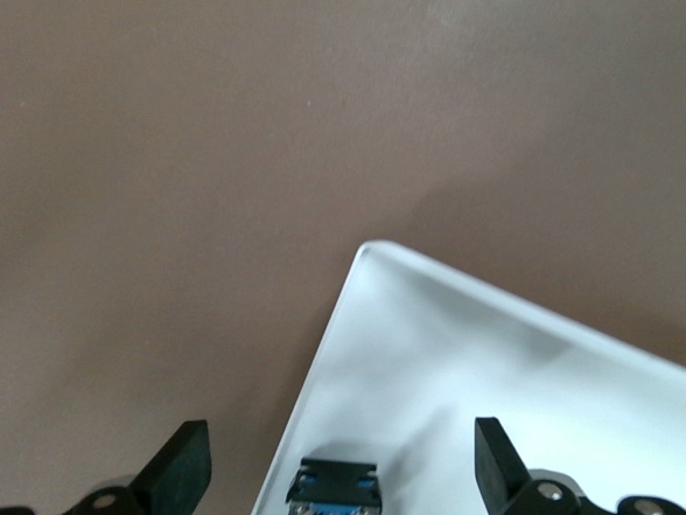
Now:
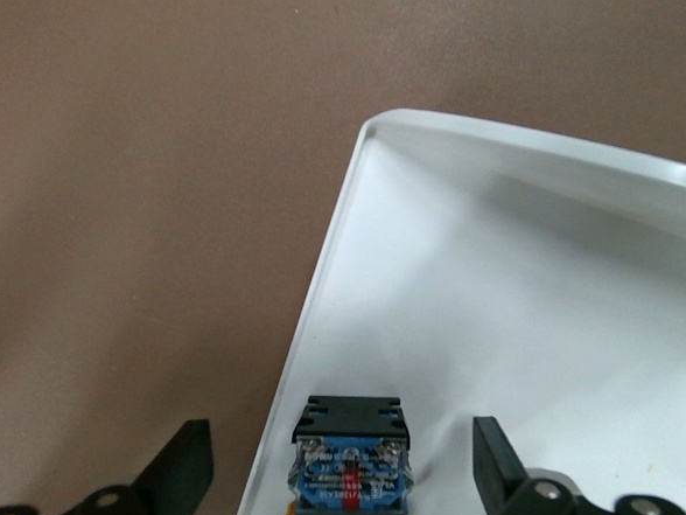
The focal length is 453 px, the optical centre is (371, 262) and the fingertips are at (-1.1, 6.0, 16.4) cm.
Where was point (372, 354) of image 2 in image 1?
[357, 425]
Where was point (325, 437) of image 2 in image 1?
[313, 503]
